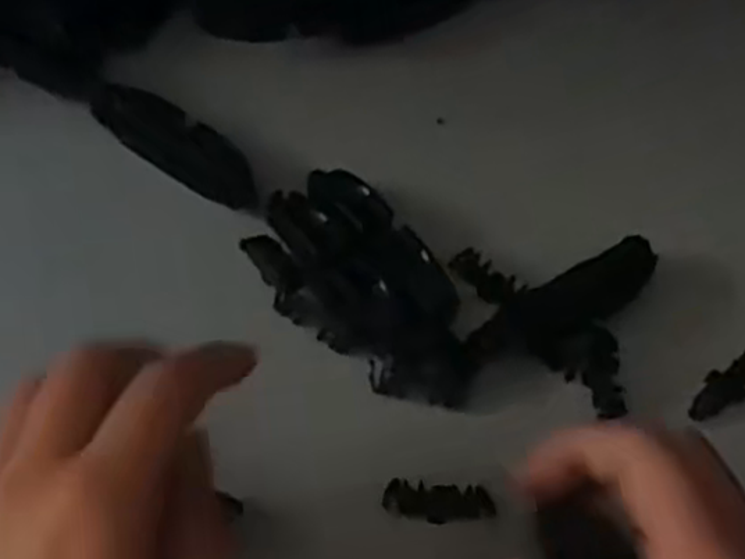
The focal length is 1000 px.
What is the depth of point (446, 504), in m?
0.328
